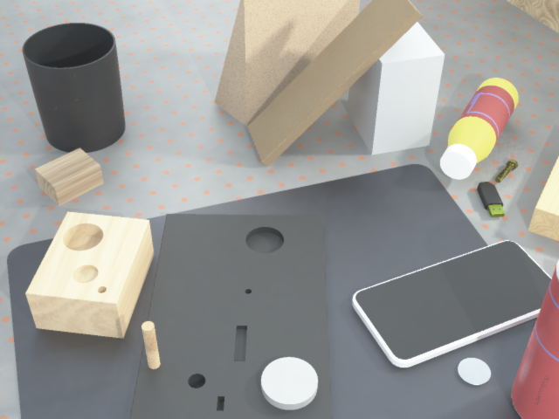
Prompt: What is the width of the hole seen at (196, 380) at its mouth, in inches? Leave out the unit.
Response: 0.5

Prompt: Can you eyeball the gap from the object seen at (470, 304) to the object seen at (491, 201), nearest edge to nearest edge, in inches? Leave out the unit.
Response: 1.4

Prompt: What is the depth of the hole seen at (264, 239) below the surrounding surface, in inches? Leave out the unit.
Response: 0.3

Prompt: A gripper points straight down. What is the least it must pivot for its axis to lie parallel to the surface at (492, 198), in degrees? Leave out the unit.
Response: 88

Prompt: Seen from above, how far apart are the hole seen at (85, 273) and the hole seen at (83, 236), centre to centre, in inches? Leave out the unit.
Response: 1.6

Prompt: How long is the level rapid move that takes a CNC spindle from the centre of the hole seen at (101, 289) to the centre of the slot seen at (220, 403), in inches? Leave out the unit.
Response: 4.6

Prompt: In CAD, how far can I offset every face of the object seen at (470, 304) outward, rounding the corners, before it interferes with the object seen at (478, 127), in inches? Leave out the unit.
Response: 3.1

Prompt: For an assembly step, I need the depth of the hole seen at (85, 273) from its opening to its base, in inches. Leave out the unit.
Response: 0.2

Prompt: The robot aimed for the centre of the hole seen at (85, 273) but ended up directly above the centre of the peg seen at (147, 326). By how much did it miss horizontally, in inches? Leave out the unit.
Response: 3.2

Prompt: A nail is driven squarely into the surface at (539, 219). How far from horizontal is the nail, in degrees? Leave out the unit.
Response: 0

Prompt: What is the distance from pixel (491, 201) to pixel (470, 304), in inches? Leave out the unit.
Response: 5.0

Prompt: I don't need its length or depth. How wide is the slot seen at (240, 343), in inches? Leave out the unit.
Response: 0.3

